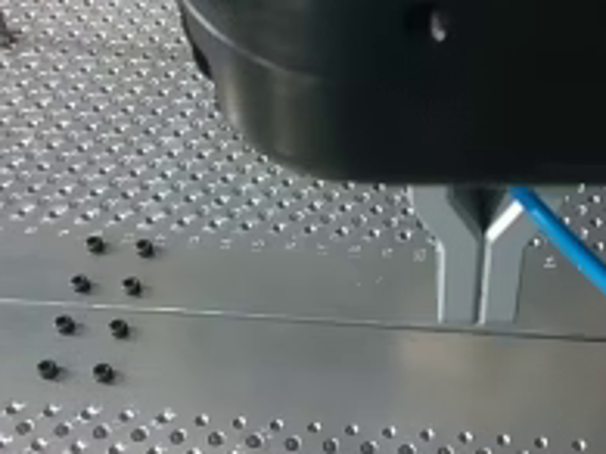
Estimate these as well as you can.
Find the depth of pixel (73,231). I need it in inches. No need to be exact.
about 24 in

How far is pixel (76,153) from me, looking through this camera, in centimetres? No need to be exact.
about 65 cm

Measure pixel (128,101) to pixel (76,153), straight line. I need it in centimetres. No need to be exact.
about 6 cm

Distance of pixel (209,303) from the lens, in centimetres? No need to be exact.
about 56 cm

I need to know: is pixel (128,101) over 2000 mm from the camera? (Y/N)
N

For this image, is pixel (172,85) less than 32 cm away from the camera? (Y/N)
N

